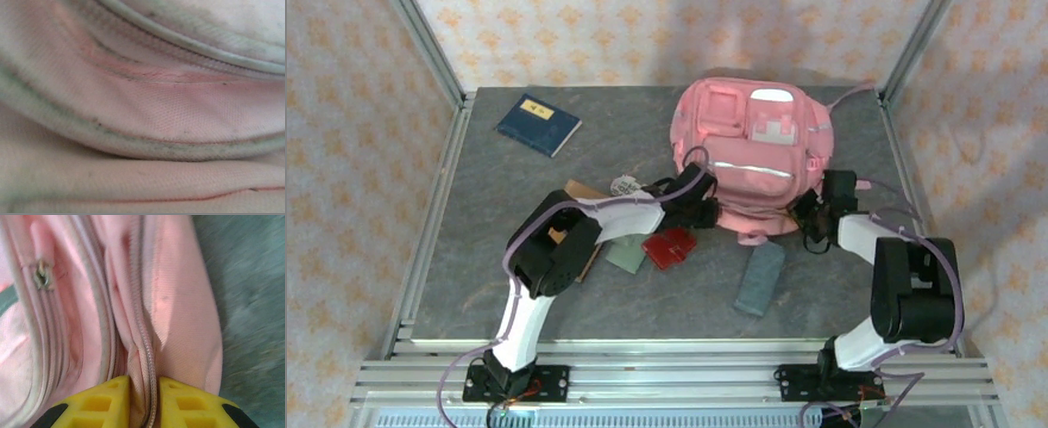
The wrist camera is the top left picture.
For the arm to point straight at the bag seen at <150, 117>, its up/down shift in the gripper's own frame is 1.9 centimeters up.
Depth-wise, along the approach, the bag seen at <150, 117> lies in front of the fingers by 3.3 centimeters.
